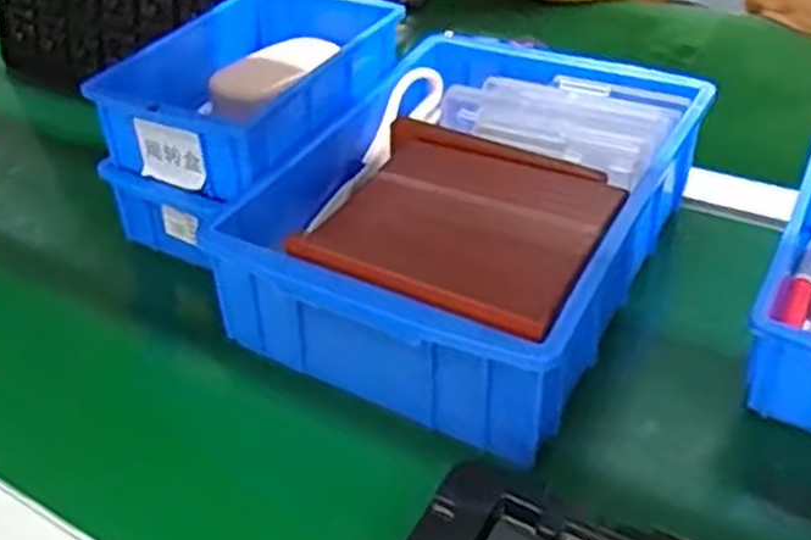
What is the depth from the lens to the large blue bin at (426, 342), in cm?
55.9
